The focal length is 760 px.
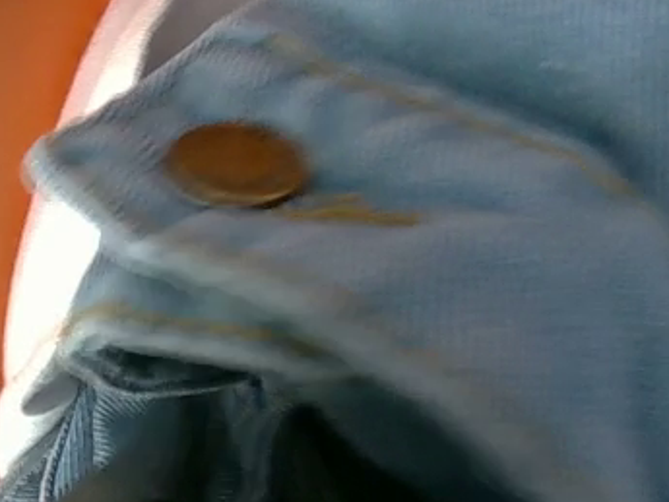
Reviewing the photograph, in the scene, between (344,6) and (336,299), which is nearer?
(336,299)

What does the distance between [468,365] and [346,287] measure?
0.063 feet

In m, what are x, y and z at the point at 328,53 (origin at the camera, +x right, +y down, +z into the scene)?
(-0.001, -0.032, 0.126)

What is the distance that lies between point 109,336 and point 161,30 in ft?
0.185

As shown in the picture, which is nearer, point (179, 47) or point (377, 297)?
point (377, 297)

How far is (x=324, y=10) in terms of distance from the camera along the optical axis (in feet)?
0.420

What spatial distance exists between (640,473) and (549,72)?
60mm

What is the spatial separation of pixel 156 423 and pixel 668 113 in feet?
0.289

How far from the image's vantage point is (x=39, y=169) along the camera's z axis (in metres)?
0.117

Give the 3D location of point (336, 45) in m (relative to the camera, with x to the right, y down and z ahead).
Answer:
(0.000, -0.033, 0.127)

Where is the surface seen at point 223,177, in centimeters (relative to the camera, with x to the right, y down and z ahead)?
(-1.7, -1.1, 11.6)

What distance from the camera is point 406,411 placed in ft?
0.342

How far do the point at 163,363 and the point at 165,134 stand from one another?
3.6 centimetres

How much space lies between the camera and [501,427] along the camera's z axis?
10.0cm

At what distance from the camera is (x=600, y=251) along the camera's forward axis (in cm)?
11.2

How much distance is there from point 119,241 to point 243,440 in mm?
37

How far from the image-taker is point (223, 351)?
106 millimetres

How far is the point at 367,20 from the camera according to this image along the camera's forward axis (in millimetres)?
127

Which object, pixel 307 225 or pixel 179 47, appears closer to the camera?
pixel 307 225

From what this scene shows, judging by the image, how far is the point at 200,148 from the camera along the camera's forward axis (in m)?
0.119

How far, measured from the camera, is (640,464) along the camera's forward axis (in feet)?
0.345
